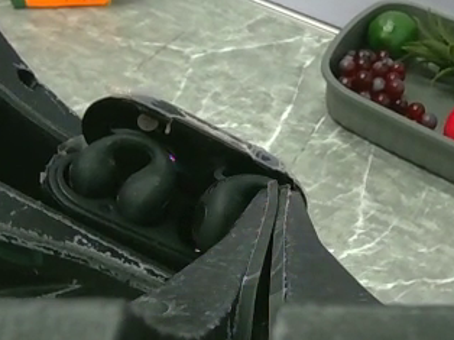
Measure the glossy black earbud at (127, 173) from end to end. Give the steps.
Real size ≈ 2.6 cm
Opposite edges: (82, 149), (171, 197)
Size in pixels = sqrt((171 - 82)^2 + (197 - 149)^2) = 101 px
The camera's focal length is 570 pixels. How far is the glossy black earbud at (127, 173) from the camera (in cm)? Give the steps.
Distance from the camera = focal length * real size / size in pixels = 570 * 2.6 / 101 = 14.7 cm
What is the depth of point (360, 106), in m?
0.608
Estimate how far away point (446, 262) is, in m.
0.541
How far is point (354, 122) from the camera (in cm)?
63.6
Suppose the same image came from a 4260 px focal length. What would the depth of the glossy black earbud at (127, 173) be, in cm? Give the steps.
Distance from the camera = focal length * real size / size in pixels = 4260 * 2.6 / 101 = 109.7 cm
